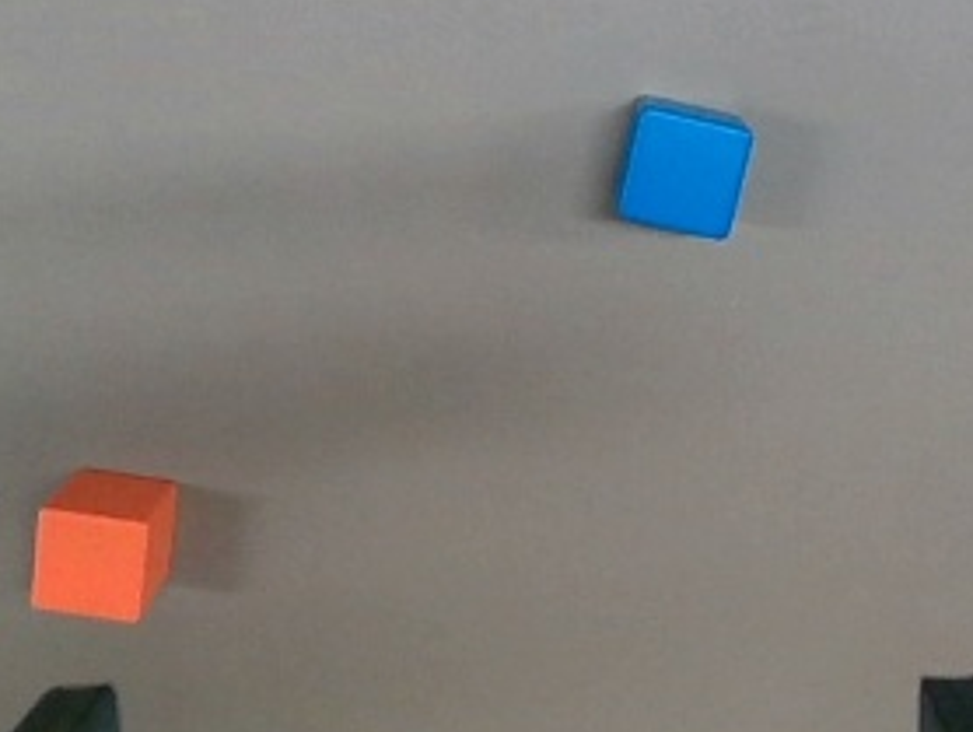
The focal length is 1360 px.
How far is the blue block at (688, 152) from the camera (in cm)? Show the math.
True size: about 5.1 cm
Edges: (673, 228), (697, 111)
Size in the image = sqrt((697 - 673)^2 + (228 - 111)^2) = 119 px
Depth = focal length * true size / size in the image = 1360 * 5.1 / 119 = 58.3 cm
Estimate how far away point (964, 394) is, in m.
0.652
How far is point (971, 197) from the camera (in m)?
0.634
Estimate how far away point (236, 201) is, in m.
0.629
